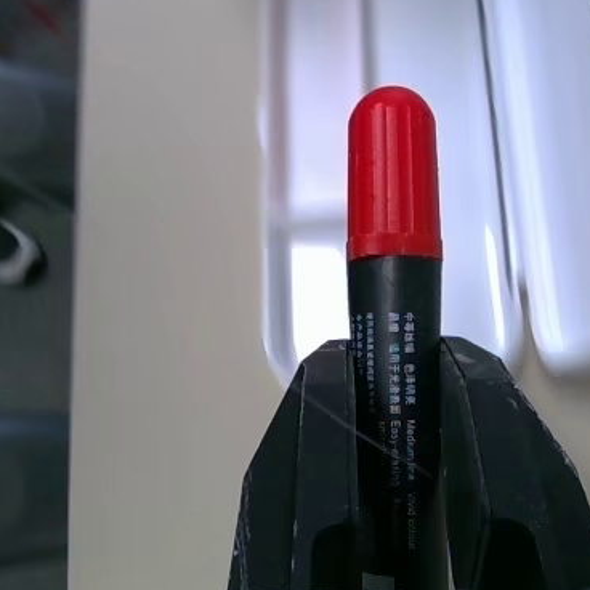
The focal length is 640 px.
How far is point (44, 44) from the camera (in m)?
1.145
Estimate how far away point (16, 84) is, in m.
0.414
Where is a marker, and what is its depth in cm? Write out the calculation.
Pixel: (393, 156)
Endpoints: (352, 355), (437, 353)
Size in pixels = √((437 − 352)² + (355 − 353)²) = 85 px
Actual size ≈ 1.5 cm
Distance = focal length × actual size / size in pixels = 640 × 1.5 / 85 = 11.3 cm
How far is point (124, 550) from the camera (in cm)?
21.3
